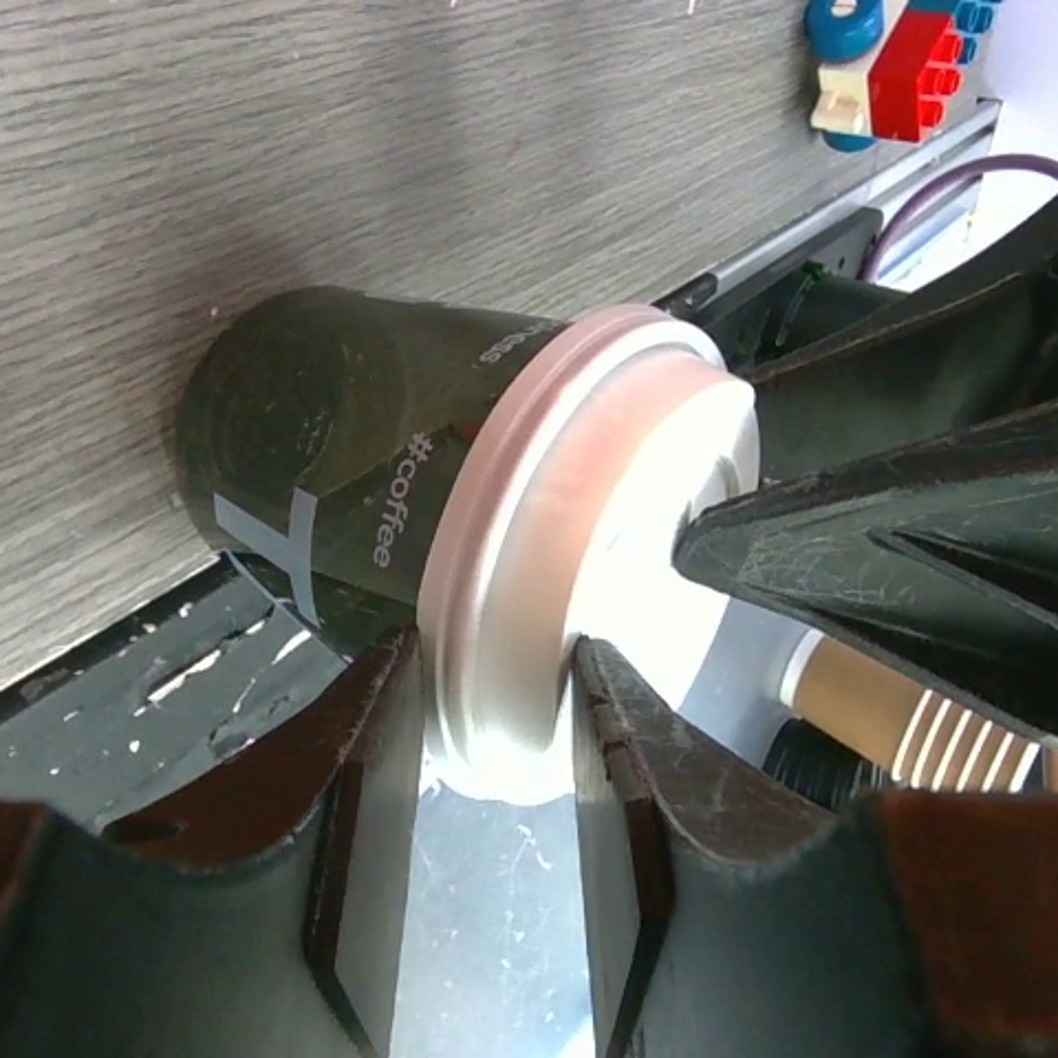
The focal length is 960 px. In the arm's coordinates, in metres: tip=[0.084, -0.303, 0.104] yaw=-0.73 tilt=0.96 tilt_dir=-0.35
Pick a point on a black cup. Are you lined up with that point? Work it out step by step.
Black cup: pixel (347, 384)
Going straight down, the gripper lands at: (327, 569)
Offset right in the picture ~ 0.018 m
Offset up in the picture ~ 0.027 m
Picture right, in the arm's axes = (cos(yaw), sin(yaw)) = (cos(-0.73), sin(-0.73)) = (0.745, -0.667)
Picture up, in the arm's axes = (-sin(yaw), cos(yaw)) = (0.667, 0.745)
Move = offset right * picture right + offset up * picture up = 0.018 * (0.745, -0.667) + 0.027 * (0.667, 0.745) = (0.031, 0.008) m
Goal = tip + move = (0.084, -0.303) + (0.031, 0.008) = (0.115, -0.295) m
Distance to move = sqrt(0.031**2 + 0.008**2) = 0.032 m
Lined up (within 0.02 m)? 0.032 >= 0.02, so no
